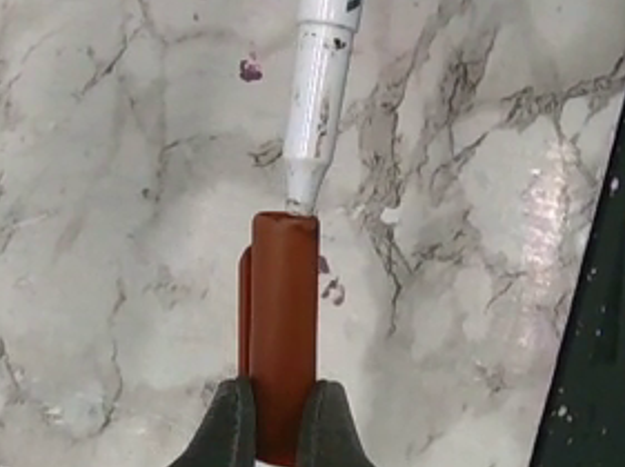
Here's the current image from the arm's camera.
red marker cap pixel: (281,314)
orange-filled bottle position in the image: Not in frame
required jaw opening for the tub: No tub in this image
